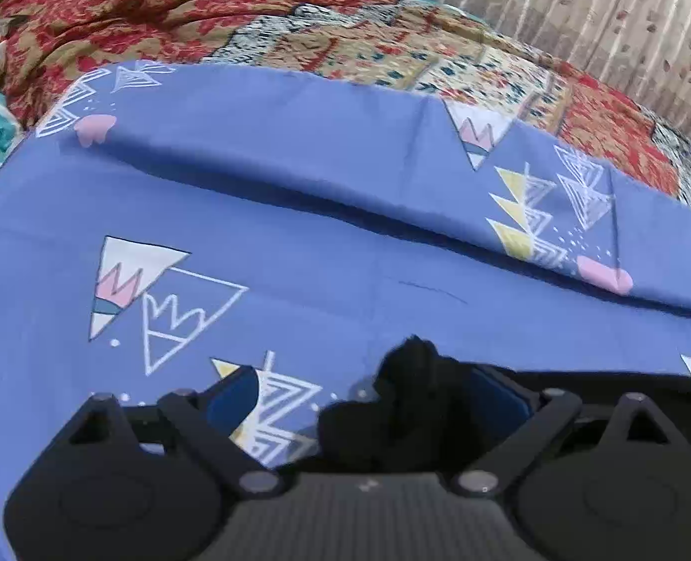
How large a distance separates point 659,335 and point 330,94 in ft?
1.486

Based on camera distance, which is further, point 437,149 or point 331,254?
point 437,149

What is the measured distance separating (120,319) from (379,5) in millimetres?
795

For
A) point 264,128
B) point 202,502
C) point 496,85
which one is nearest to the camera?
point 202,502

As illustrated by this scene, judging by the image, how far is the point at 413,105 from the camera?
0.362 metres

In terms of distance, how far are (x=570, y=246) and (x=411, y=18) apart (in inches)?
23.80

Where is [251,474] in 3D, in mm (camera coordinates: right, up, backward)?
(-18, -36, -61)

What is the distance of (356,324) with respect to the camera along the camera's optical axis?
0.842 feet

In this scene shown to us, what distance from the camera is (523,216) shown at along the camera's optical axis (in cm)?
33.4

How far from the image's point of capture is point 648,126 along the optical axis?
0.510m

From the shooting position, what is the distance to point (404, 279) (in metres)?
0.294

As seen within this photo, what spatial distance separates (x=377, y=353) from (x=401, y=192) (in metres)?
0.150

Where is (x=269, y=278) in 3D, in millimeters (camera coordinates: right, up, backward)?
(-56, 1, -272)

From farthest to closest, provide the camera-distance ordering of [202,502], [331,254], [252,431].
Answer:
[331,254] > [252,431] > [202,502]

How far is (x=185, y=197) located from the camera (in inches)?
12.68

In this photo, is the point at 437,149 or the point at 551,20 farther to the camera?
the point at 551,20

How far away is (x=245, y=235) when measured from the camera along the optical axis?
0.299 meters

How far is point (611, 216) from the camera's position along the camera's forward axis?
0.336 m

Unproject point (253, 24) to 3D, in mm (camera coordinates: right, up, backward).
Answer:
(-136, 363, -427)

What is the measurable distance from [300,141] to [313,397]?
23.6 cm

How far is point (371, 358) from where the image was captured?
240mm

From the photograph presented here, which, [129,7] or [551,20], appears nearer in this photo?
[129,7]

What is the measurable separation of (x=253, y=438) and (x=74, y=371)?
0.409ft
